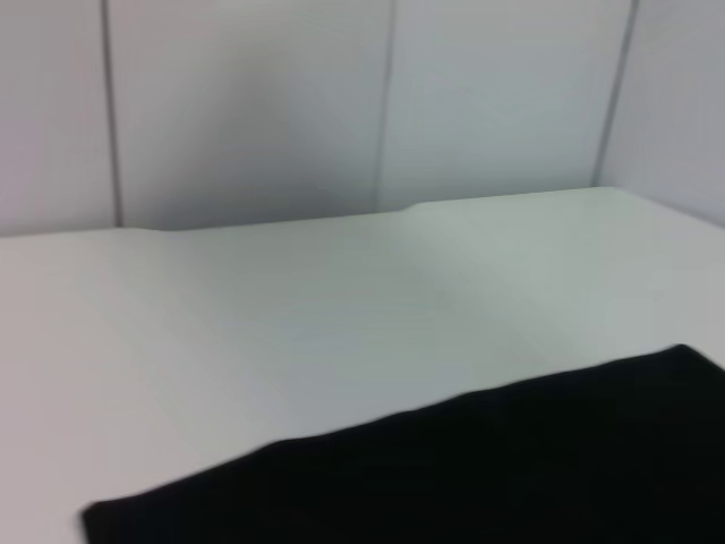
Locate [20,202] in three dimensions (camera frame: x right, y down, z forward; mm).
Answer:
(-334, -73, 697)

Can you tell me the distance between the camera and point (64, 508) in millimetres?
390

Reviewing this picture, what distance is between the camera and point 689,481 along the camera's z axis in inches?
17.87

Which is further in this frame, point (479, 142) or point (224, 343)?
point (479, 142)

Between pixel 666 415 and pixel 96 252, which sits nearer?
pixel 666 415

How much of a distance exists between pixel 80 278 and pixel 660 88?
0.795 meters

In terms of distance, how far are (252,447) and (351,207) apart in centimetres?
48.9

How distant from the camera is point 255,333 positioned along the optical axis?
0.579m

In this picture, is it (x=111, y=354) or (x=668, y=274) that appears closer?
(x=111, y=354)

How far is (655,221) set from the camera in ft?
3.031

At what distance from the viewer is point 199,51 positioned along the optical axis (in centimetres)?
71.8

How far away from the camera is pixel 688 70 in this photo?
928mm

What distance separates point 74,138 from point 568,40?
63.9cm

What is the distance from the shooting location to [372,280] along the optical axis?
0.691 m

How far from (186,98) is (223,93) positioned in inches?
1.61

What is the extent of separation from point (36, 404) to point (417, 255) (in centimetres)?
41.8

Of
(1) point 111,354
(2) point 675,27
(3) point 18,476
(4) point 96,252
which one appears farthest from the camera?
(2) point 675,27

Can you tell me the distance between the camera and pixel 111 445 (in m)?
0.439

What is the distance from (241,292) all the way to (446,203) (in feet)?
1.244

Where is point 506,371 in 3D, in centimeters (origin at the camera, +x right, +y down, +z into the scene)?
(12.3, 7.7, 55.8)

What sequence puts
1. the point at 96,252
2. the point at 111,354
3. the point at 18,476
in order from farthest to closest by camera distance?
1. the point at 96,252
2. the point at 111,354
3. the point at 18,476

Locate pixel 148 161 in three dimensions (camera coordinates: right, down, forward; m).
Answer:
(-0.220, -0.122, 0.742)

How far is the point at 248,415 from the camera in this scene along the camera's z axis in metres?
0.477
